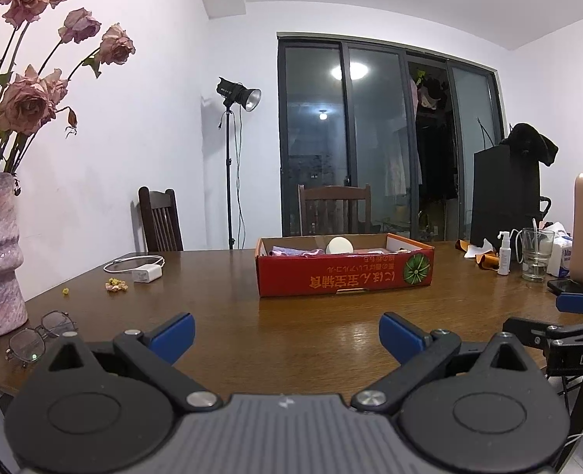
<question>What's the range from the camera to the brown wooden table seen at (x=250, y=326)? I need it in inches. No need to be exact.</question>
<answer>Its depth is about 15 inches.</answer>
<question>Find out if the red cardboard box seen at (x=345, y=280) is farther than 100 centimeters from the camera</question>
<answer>no</answer>
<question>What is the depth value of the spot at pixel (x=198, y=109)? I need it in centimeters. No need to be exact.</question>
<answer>Looks like 189 centimeters.</answer>
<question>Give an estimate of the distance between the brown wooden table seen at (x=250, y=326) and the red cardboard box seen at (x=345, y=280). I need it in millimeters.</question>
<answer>Close to 189 millimeters.</answer>
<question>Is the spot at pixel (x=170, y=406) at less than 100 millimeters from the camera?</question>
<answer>yes</answer>
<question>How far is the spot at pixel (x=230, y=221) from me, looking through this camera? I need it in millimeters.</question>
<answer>Roughly 2017 millimeters from the viewpoint.</answer>
